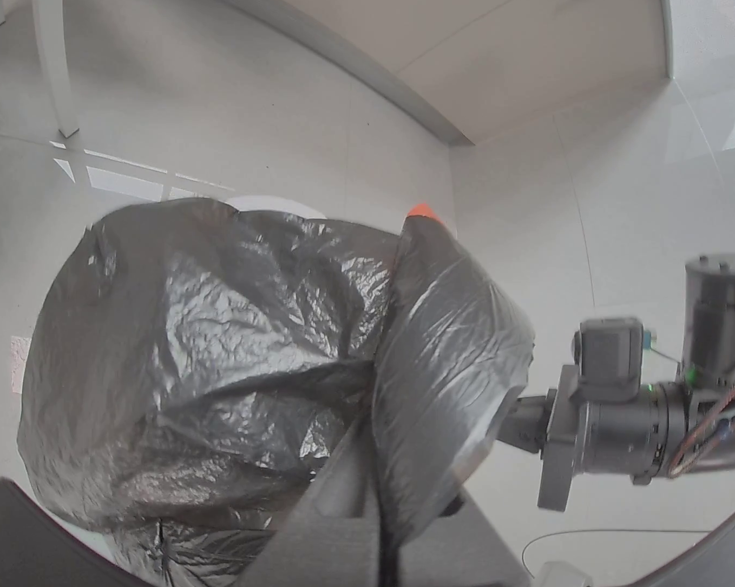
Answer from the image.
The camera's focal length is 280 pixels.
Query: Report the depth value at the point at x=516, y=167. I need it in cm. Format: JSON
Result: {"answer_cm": 74.5}
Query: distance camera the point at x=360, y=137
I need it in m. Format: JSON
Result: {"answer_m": 0.644}
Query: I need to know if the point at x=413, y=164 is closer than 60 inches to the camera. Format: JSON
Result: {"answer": true}
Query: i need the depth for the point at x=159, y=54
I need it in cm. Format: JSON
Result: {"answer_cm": 32.2}
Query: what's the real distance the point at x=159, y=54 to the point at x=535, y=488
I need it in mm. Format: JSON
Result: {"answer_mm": 1340}
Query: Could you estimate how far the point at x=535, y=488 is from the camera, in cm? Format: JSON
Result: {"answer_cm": 63.3}
